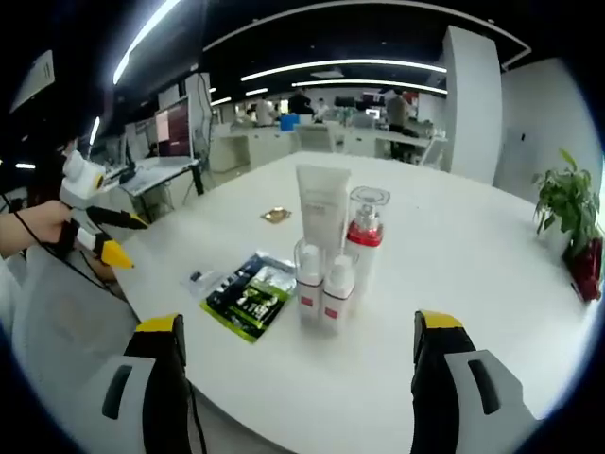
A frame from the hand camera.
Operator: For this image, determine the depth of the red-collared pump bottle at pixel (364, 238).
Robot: 0.193 m
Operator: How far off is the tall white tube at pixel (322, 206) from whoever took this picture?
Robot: 0.210 m
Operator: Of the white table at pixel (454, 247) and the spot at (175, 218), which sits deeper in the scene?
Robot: the spot at (175, 218)
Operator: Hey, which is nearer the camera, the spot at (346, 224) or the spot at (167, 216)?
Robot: the spot at (346, 224)
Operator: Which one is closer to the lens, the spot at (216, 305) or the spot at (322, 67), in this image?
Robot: the spot at (216, 305)
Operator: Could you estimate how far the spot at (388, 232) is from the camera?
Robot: 0.418 m
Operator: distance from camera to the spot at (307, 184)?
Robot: 0.208 m
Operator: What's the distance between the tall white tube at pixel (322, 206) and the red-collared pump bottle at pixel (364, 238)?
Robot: 0.055 m
